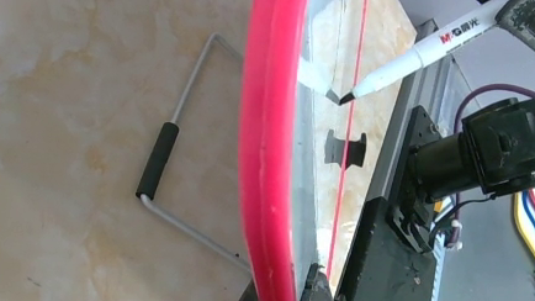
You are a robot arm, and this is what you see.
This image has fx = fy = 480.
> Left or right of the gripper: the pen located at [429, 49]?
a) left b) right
b
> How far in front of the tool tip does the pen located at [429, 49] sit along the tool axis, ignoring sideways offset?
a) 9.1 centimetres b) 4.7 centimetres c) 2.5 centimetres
a
